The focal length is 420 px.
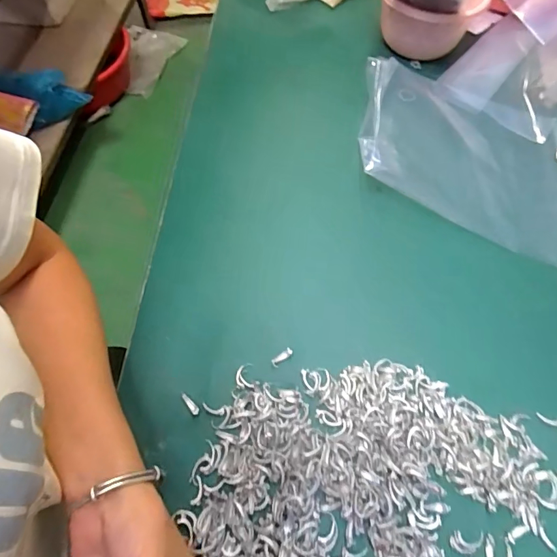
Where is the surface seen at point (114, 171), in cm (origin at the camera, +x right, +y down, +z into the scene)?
(-53.6, -36.2, 137.6)

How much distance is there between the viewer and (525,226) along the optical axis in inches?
17.71

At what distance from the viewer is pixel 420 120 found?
0.511 metres

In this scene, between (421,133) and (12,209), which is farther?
(421,133)

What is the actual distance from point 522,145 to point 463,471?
1.271 feet

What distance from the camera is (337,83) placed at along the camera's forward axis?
1.788ft

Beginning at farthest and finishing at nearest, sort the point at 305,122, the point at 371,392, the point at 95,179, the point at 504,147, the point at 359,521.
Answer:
1. the point at 95,179
2. the point at 305,122
3. the point at 504,147
4. the point at 371,392
5. the point at 359,521

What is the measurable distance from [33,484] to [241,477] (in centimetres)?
16.0

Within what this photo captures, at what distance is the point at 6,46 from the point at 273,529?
164.9cm

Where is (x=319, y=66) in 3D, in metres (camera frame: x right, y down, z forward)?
(0.059, -0.305, 0.568)

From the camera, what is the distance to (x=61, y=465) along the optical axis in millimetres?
291

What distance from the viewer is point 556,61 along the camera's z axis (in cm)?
51.4

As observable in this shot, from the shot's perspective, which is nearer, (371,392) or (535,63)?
(371,392)

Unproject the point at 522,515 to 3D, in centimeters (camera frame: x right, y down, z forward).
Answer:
(18.9, 17.9, 34.2)

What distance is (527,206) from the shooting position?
1.509 feet

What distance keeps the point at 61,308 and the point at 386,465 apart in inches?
11.23

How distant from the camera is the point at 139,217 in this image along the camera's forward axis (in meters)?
1.335

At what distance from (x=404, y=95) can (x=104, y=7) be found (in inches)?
53.20

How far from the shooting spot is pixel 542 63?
521 millimetres

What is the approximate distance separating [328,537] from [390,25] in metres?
0.582

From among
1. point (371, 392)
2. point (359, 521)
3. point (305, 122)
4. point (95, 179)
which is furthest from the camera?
point (95, 179)

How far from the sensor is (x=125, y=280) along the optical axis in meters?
1.314

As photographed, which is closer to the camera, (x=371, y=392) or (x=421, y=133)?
(x=371, y=392)
